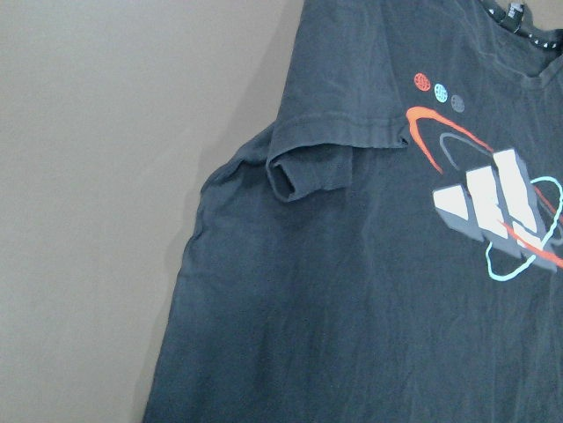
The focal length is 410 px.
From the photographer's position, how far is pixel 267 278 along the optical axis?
267 millimetres

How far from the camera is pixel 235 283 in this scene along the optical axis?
0.837 feet

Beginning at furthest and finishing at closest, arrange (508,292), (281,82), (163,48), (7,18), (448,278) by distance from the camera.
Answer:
1. (508,292)
2. (448,278)
3. (281,82)
4. (163,48)
5. (7,18)

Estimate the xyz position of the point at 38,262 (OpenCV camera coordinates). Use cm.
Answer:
(-12.6, 2.5, 21.0)

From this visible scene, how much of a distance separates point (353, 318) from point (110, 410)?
157 millimetres

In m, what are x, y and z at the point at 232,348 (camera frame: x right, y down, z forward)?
(-0.029, 0.080, 0.245)

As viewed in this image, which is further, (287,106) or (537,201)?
(537,201)

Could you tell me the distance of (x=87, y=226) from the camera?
22.6cm

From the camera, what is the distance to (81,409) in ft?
0.665

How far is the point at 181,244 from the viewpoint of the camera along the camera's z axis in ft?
0.810

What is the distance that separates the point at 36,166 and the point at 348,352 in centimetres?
22.0

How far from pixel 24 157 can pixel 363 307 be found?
22.8 cm

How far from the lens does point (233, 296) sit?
25.3 cm

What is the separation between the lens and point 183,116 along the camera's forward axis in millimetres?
269

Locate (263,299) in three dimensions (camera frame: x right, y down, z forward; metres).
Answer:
(-0.012, 0.054, 0.262)

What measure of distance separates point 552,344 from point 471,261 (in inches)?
4.79

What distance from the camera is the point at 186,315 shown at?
0.238 m

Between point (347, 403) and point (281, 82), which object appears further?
point (281, 82)

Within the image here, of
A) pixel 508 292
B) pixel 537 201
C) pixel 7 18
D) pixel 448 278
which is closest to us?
pixel 7 18

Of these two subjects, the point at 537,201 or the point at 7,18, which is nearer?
the point at 7,18

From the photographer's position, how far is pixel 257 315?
0.844 ft

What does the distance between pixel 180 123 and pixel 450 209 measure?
23.8cm

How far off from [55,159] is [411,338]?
10.36 inches
